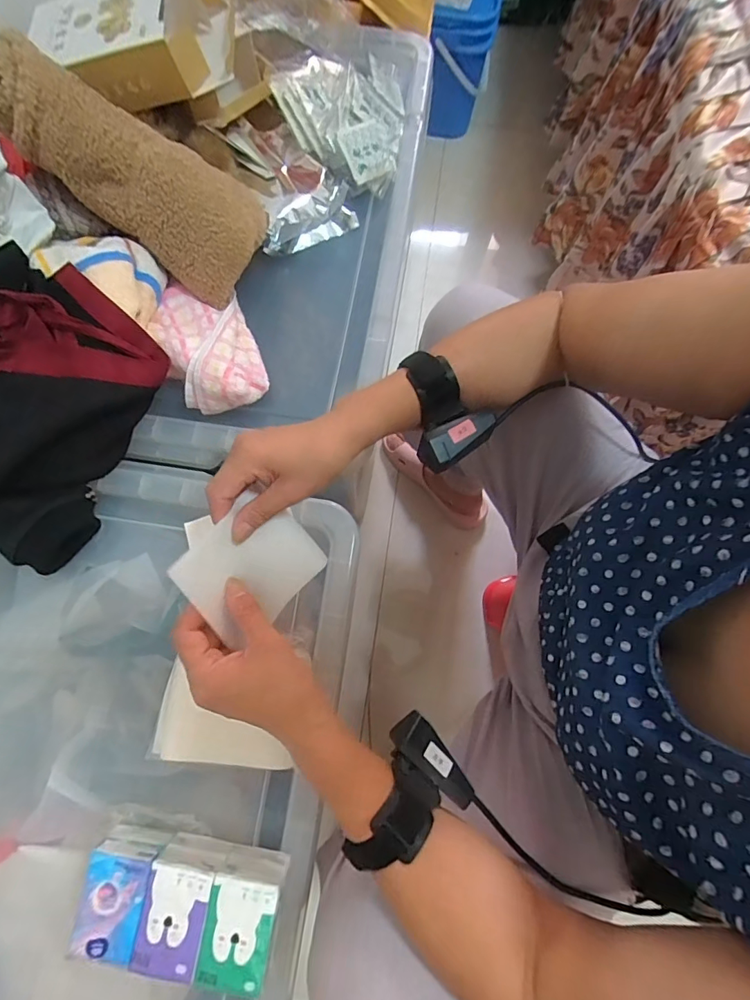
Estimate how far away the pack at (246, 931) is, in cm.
36.3
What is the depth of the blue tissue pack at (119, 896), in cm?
36.8
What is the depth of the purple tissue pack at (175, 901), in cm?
37.1
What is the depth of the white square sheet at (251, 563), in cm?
36.3
